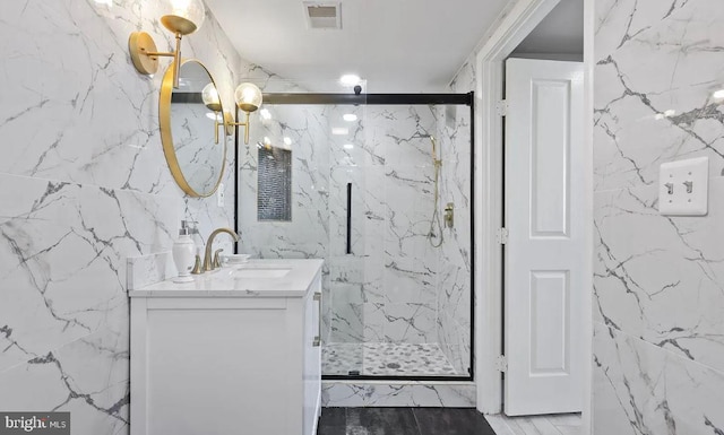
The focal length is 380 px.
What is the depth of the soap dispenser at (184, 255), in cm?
154.3
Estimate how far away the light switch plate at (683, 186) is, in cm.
88.8
